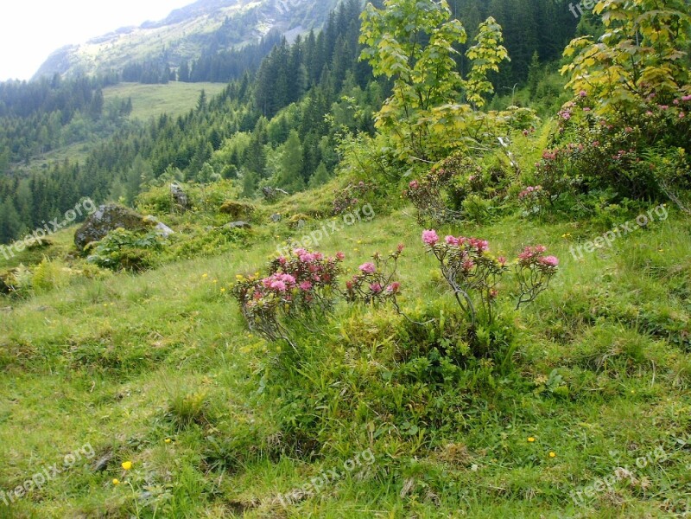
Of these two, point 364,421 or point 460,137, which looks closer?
point 364,421

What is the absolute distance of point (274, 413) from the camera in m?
3.91

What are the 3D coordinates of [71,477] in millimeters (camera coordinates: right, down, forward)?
(-2229, 1772, 3561)

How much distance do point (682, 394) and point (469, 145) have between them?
8.62 meters

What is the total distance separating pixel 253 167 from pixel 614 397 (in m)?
74.6

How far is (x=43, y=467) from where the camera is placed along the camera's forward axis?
3686 millimetres

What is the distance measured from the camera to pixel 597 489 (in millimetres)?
2904

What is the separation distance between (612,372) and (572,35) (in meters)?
77.0

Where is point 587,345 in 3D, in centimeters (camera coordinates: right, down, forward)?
(224, 80, 406)

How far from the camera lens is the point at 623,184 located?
22.4ft

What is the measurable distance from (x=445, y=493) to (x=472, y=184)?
695 cm

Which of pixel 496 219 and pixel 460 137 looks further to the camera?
pixel 460 137

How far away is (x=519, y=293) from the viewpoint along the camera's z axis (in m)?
5.12

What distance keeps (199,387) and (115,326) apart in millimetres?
2645

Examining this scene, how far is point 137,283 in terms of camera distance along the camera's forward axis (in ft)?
28.5

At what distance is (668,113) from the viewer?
652 centimetres

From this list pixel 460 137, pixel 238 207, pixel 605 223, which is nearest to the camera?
pixel 605 223

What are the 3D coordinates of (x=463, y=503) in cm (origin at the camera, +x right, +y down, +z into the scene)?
(81, 167, 299)

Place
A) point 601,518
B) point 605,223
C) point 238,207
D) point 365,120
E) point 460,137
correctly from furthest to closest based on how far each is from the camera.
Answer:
1. point 365,120
2. point 238,207
3. point 460,137
4. point 605,223
5. point 601,518

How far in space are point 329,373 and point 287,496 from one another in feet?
3.65

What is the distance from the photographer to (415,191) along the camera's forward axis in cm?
871

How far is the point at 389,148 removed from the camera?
14.2 metres
